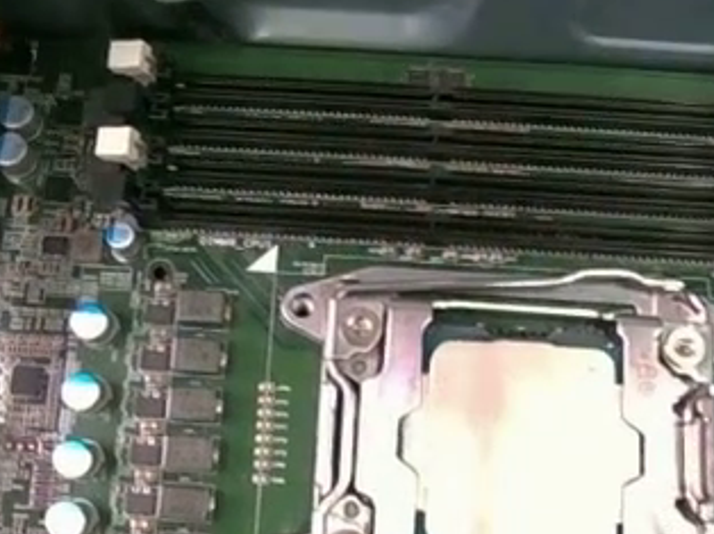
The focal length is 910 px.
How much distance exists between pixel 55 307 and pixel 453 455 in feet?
0.300

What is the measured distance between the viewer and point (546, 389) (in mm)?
188

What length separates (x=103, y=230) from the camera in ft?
0.654

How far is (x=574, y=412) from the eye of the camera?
0.615 feet

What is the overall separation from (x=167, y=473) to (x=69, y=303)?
0.143 feet

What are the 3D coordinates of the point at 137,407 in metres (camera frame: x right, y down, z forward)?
(-0.047, 0.030, 0.189)

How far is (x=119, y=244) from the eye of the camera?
0.191 m

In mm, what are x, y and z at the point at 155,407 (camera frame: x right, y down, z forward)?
(-43, 30, 189)

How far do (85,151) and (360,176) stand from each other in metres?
0.063

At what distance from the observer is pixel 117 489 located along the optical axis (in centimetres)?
18.5

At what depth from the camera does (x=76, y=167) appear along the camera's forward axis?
20.4 centimetres

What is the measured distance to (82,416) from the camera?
189 millimetres

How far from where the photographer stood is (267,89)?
0.208 m

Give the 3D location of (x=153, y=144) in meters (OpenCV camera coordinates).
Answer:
(-0.044, -0.026, 0.193)

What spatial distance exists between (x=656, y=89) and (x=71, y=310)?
143mm

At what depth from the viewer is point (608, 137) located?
21.1 centimetres

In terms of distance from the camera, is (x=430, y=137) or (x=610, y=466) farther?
(x=430, y=137)

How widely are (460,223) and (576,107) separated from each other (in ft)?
0.129

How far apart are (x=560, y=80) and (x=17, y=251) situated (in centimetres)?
13.1
